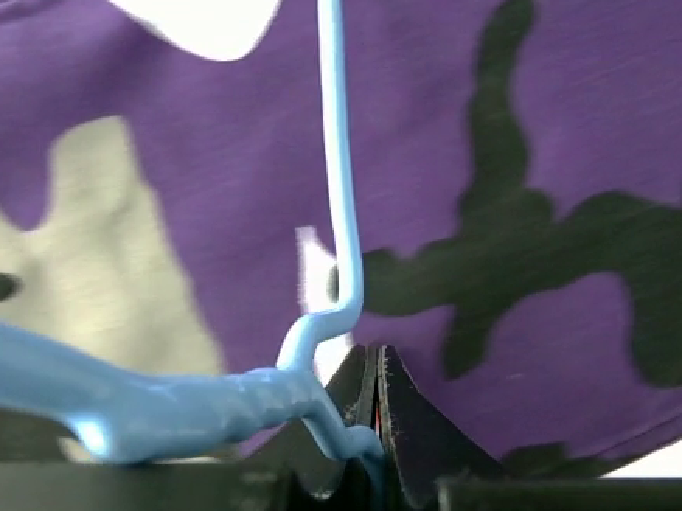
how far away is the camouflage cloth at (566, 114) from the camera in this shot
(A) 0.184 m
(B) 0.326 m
A
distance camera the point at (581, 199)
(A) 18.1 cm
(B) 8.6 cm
A
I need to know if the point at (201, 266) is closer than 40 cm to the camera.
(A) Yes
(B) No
A
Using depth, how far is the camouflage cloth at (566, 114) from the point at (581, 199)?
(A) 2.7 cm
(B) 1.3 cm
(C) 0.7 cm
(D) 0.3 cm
A
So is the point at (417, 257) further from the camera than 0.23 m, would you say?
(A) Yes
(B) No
B
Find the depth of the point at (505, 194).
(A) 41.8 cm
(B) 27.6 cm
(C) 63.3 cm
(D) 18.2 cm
D
